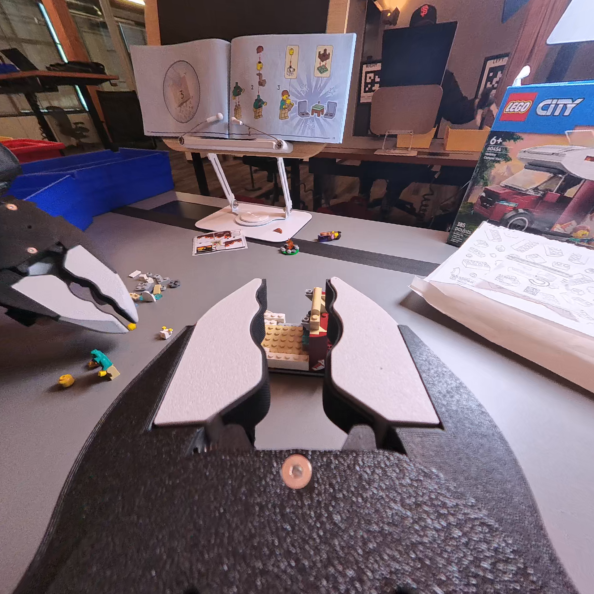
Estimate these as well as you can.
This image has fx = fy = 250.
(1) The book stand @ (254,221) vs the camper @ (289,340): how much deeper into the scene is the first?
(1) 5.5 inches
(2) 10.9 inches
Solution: (2) 10.9 inches
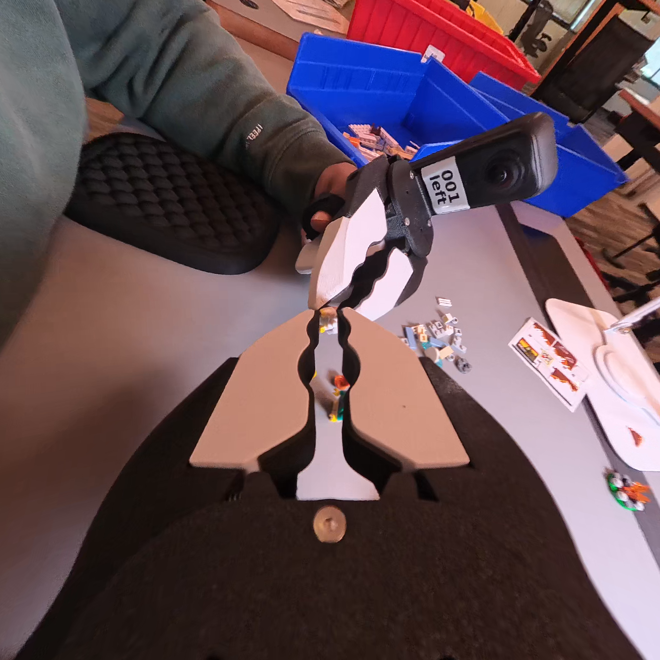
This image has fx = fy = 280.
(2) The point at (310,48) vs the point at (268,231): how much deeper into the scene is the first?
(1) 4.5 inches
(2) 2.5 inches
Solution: (2) 2.5 inches
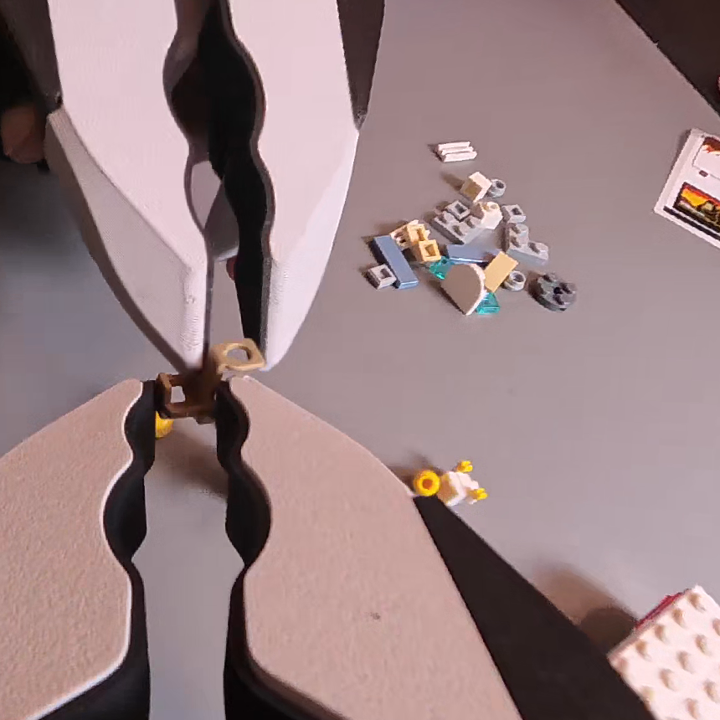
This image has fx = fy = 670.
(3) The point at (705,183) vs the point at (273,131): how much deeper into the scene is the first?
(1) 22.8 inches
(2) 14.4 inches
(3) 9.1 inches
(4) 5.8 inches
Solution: (3) 9.1 inches
